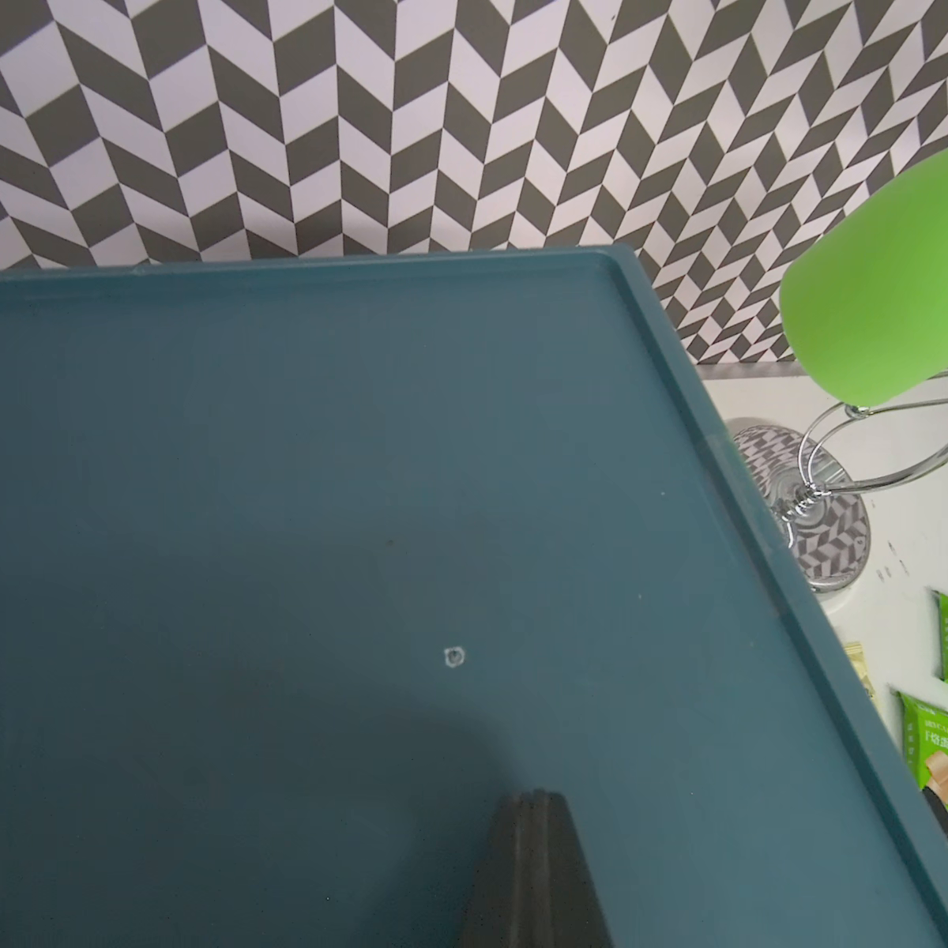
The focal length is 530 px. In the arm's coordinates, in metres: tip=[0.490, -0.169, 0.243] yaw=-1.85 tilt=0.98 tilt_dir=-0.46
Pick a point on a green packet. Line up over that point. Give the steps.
Green packet: at (932, 728)
Spot straight below the gripper: (487, 795)
Offset right in the picture ≈ 0.380 m
Offset up in the picture ≈ 0.039 m
Picture right, in the arm's axes = (cos(yaw), sin(yaw)) = (cos(-1.85), sin(-1.85)) = (-0.276, -0.961)
Picture up, in the arm's axes = (-sin(yaw), cos(yaw)) = (0.961, -0.276)
Move = offset right · picture right + offset up · picture up = 0.380 · (-0.276, -0.961) + 0.039 · (0.961, -0.276) = (-0.067, -0.376) m
Goal = tip + move = (0.490, -0.169) + (-0.067, -0.376) = (0.423, -0.545) m
Distance to move = √((-0.067)² + (-0.376)²) = 0.382 m
Lined up before moving (within 0.02 m)? 0.382 ≥ 0.02, so no
